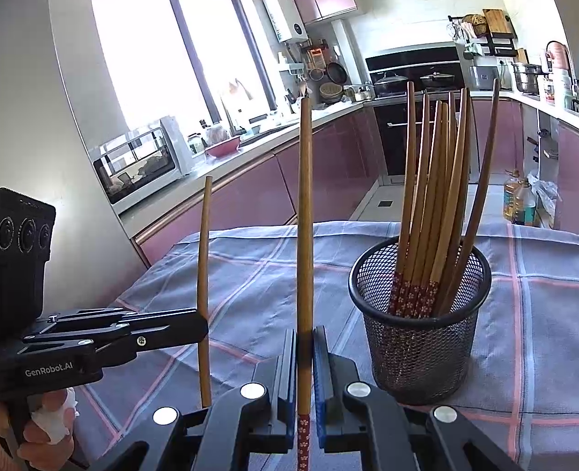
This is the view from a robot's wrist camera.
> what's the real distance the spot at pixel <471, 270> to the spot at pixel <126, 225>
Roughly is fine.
Approximately 770 millimeters.
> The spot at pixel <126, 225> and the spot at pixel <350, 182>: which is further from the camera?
Looks like the spot at pixel <350, 182>.
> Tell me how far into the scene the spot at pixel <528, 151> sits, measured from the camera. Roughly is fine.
Maybe 1321 millimeters.
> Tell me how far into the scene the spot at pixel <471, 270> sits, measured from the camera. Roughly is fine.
152 millimeters, roughly.
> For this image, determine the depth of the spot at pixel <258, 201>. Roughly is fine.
1109 millimeters, roughly.
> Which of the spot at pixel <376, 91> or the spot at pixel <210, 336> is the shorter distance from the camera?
The spot at pixel <210, 336>.
